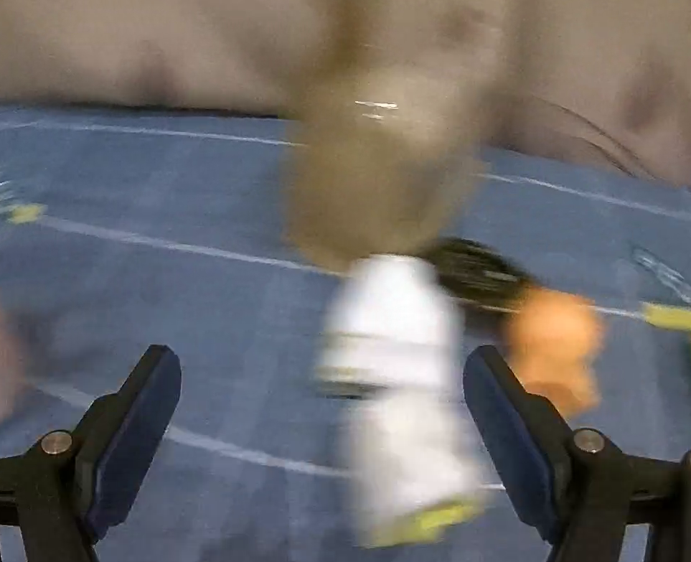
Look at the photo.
**Question:** Camera-to-spot at (476, 174) range?
**Answer:** 348 millimeters

**Question:** So how far away from us is the spot at (679, 130) in this picture?
**Answer:** 322 millimeters

**Question:** Is the distance from the camera to the spot at (405, 8) smaller than the distance from the camera to the spot at (138, 143)?
**Answer:** yep

